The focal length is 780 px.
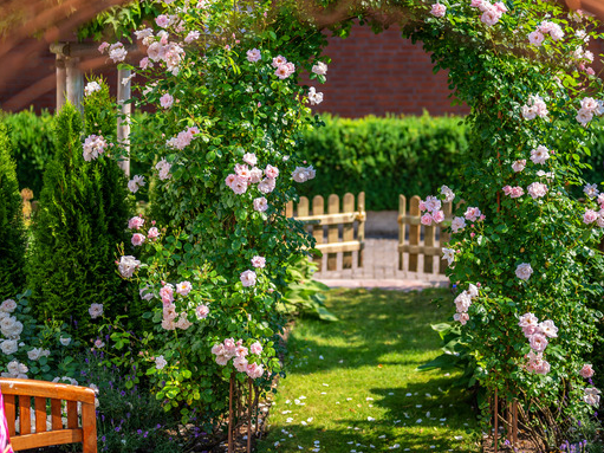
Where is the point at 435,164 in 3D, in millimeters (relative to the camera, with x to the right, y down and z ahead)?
(1918, -883, 11127)

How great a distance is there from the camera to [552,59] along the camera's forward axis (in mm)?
4051

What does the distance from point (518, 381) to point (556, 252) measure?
70 cm

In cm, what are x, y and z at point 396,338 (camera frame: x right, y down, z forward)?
(83, 98, 679)

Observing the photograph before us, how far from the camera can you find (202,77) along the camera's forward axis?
4175 millimetres

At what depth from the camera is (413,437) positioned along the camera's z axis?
471 cm

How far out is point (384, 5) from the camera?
12.7 feet

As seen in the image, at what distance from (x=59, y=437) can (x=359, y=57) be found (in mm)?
9911

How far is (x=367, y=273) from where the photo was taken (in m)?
9.24

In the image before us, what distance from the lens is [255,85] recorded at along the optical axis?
13.6ft

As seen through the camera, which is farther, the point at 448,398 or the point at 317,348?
the point at 317,348

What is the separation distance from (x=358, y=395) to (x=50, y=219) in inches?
93.8

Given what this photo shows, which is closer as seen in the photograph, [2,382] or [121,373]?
[2,382]

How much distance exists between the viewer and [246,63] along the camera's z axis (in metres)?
4.04

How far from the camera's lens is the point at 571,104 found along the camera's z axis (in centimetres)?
404

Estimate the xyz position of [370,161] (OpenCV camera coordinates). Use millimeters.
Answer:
(973, -922, 11037)

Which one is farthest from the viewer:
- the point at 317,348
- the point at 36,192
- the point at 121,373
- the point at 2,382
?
the point at 36,192

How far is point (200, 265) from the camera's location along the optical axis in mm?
4165

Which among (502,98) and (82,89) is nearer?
(502,98)

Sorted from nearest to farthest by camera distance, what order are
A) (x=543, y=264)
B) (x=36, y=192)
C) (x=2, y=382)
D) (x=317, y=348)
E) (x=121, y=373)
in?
(x=2, y=382)
(x=543, y=264)
(x=121, y=373)
(x=317, y=348)
(x=36, y=192)

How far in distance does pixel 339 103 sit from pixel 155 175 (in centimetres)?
831

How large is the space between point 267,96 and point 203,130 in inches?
15.8

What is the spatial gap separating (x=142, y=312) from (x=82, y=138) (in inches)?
42.9
